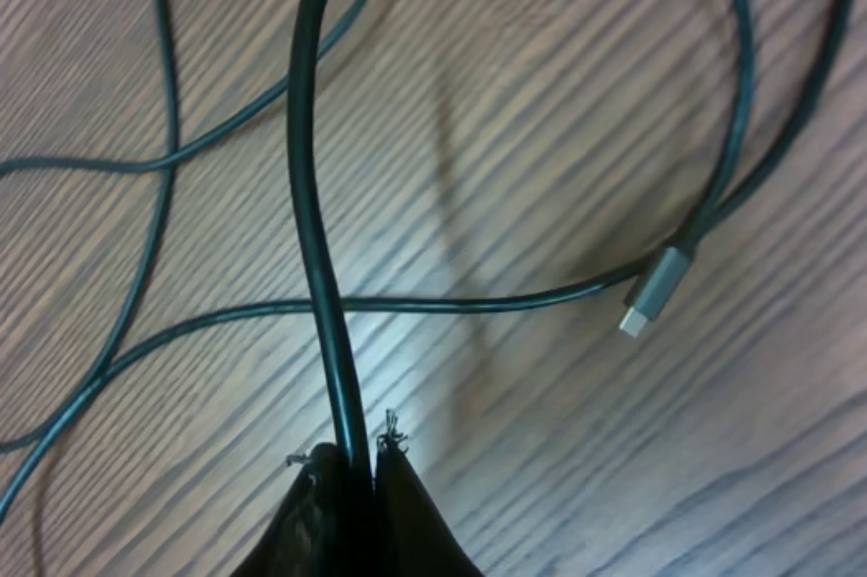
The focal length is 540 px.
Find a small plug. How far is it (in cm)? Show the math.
Location: (650, 291)
Edges: (624, 331), (681, 249)
Size in pixels = √((681 − 624)² + (331 − 249)²) = 100 px
Actual size ≈ 3.1 cm
Depth = focal length × actual size ÷ size in pixels = 540 × 3.1 ÷ 100 = 16.7 cm
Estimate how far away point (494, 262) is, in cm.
18.1
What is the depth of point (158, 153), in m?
0.209
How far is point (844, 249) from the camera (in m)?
0.159
